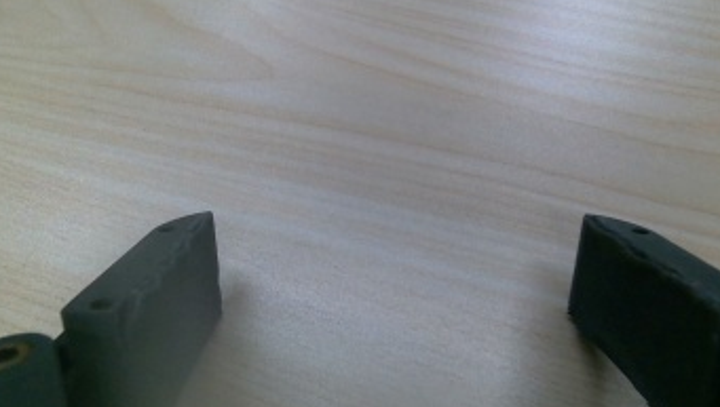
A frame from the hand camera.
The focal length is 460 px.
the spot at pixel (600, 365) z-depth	10.0 cm
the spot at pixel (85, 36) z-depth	14.7 cm
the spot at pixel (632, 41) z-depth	15.2 cm
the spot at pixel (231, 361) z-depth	9.8 cm
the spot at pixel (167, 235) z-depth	7.6 cm
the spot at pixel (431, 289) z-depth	10.8 cm
